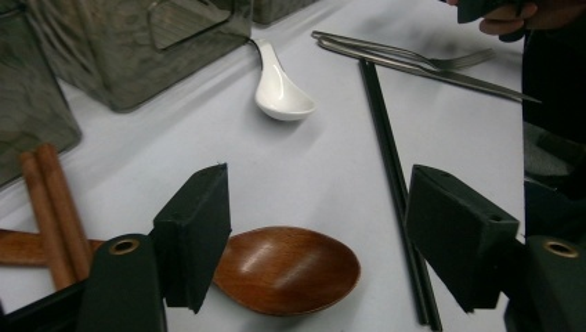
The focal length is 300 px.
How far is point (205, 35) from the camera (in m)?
0.229
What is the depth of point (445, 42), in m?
0.368
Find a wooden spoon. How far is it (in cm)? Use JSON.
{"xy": [288, 271], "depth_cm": 14.1}
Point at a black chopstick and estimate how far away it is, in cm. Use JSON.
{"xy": [427, 313], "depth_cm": 14.8}
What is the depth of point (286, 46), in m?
0.296
